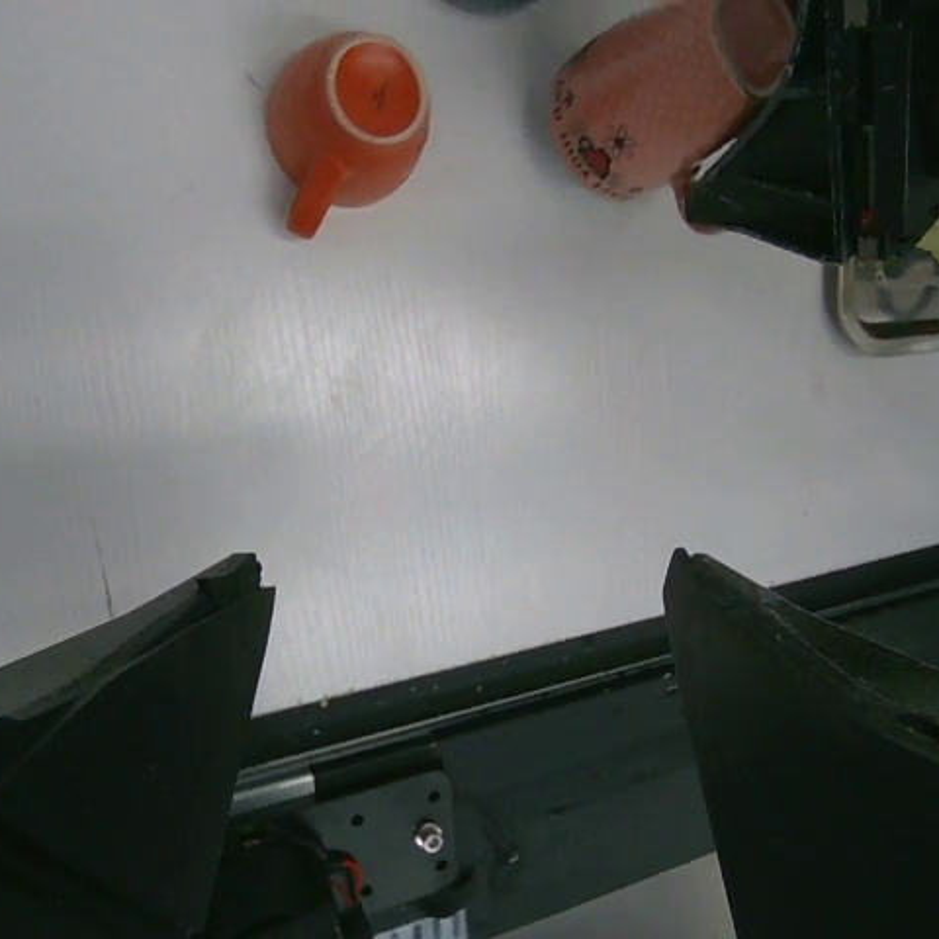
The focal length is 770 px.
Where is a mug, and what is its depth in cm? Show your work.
Position in the image: (347, 102)
Opposite edges: (330, 37), (368, 204)
Span in the image = √((368 − 330)² + (204 − 37)²) = 171 px
True span ≈ 6.3 cm
Depth = focal length × true span ÷ span in the image = 770 × 6.3 ÷ 171 = 28.4 cm
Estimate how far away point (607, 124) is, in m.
0.317
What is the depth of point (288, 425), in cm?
33.4
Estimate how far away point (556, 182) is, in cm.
36.5
